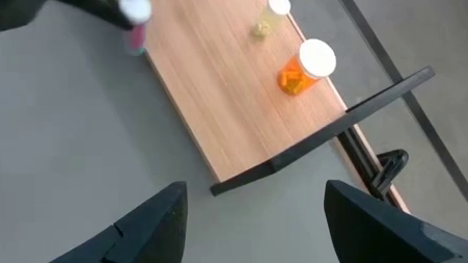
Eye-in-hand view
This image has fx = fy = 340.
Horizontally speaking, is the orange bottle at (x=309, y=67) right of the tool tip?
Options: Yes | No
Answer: Yes
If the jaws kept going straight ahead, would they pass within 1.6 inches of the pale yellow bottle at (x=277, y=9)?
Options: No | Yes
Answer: No
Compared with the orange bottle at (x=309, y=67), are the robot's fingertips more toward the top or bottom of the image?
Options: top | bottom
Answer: bottom
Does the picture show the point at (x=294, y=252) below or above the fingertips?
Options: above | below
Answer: below
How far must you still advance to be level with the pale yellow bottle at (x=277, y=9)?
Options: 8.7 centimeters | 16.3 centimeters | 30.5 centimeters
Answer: 30.5 centimeters
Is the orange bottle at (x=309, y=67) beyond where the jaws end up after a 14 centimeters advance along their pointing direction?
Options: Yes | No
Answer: Yes
